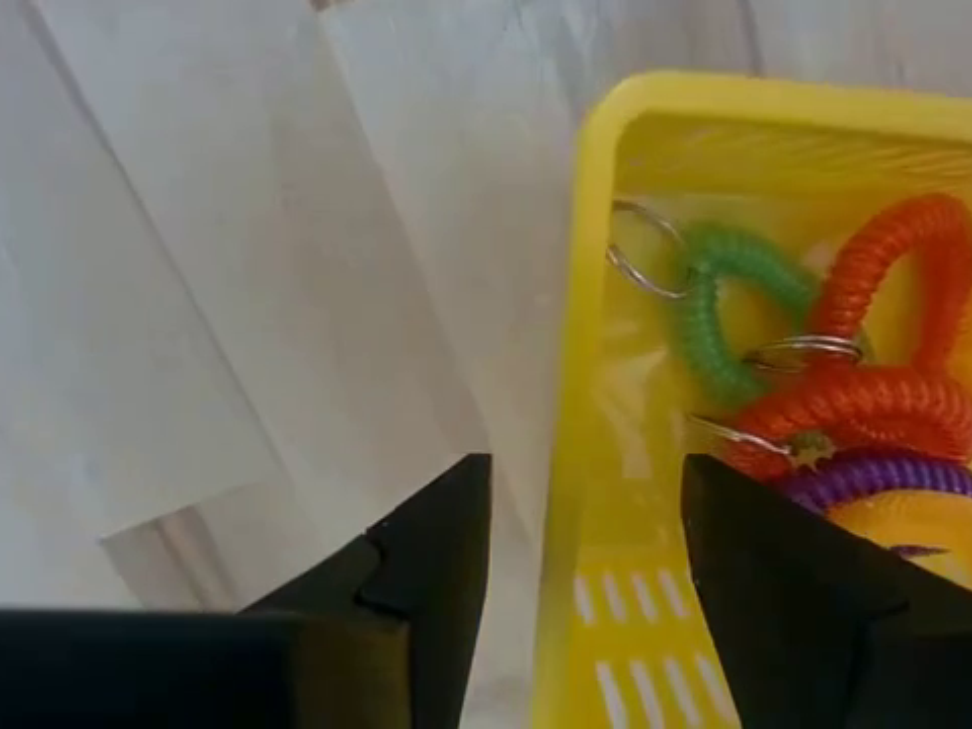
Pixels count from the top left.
Input: left or right of the jaws: the orange coil @ [950, 523]
Tell me briefly.
Output: For the orange coil @ [950, 523], it's right.
Input: How far is the orange coil @ [950, 523] in front of your fingers, counting only the direction they point (inches)? Tell me briefly.
Output: 0.5in from the fingertips.
